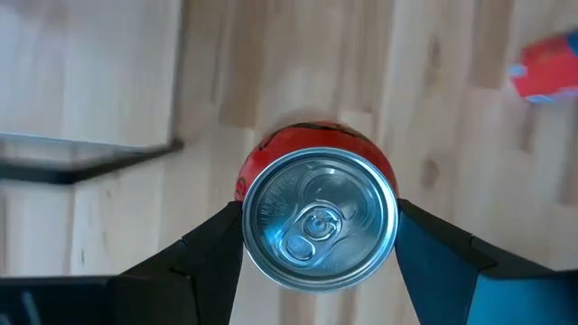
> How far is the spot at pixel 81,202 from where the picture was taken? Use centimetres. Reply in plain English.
In camera coordinates, the spot at pixel 81,202 has a depth of 29.2 cm.
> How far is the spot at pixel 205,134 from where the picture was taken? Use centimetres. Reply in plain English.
In camera coordinates, the spot at pixel 205,134 has a depth of 29.4 cm.
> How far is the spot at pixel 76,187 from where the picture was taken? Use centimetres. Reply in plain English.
In camera coordinates, the spot at pixel 76,187 has a depth of 29.0 cm.
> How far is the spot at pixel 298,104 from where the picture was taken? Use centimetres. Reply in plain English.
In camera coordinates, the spot at pixel 298,104 has a depth of 29.7 cm.
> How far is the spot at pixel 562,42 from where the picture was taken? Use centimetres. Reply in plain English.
In camera coordinates, the spot at pixel 562,42 has a depth of 27.7 cm.
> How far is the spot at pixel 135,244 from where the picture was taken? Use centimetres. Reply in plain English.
In camera coordinates, the spot at pixel 135,244 has a depth of 29.9 cm.
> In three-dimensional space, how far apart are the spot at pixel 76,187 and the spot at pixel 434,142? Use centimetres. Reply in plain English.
Taking depth into account, the spot at pixel 76,187 and the spot at pixel 434,142 are 37.1 cm apart.
